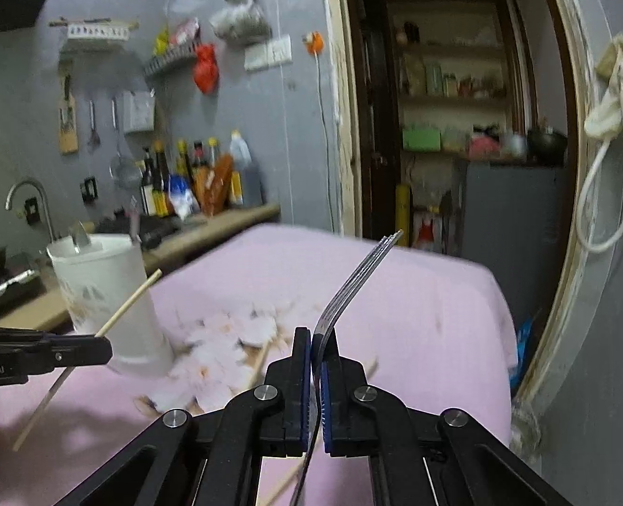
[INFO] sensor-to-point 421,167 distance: 73 inches.
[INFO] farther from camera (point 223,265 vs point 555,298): Point 555,298.
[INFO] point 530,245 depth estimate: 36 inches.
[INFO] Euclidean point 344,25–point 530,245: 40 inches.
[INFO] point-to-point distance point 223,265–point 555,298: 36 inches.
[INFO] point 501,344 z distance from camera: 10 inches.
